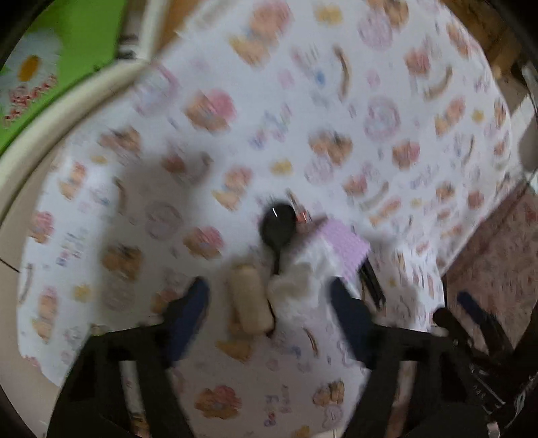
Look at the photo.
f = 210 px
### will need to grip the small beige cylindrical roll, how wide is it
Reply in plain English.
About 1.0 in across.

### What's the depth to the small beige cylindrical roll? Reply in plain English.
Looks like 5.6 in.

